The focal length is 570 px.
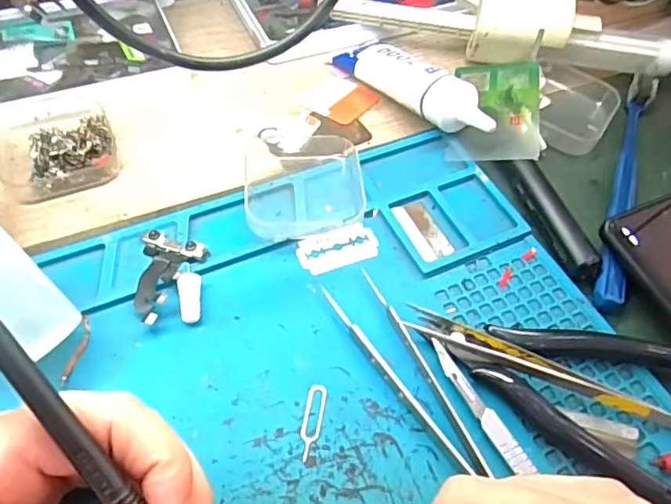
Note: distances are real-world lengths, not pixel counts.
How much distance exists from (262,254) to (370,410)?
0.318 ft

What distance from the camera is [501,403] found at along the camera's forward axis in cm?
25.2

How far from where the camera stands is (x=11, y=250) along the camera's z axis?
0.777 ft

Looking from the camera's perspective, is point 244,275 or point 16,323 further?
point 244,275

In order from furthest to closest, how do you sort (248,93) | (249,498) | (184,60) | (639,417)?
(248,93)
(639,417)
(249,498)
(184,60)

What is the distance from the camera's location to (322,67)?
1.291 ft

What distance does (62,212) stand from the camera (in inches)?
12.12

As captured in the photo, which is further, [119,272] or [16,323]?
[119,272]

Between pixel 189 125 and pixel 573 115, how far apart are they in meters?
0.25

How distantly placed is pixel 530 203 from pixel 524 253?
0.03m

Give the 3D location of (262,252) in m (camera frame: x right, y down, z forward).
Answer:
(-0.038, 0.000, 0.292)

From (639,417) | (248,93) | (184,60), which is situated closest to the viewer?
(184,60)

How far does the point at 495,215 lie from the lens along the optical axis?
1.037 feet

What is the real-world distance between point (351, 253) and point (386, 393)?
78 millimetres

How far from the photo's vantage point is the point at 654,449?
0.805ft

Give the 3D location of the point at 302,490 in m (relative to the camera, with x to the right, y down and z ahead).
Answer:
(-0.013, 0.096, 0.228)

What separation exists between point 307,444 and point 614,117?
0.29 meters

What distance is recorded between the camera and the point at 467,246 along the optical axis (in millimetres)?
299

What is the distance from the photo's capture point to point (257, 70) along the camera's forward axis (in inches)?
15.23

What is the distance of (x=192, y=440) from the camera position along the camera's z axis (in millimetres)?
236

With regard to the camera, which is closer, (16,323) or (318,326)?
(16,323)

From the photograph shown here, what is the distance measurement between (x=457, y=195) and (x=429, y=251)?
0.149 feet

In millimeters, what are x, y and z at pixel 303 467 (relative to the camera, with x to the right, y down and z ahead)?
(-13, 89, 233)
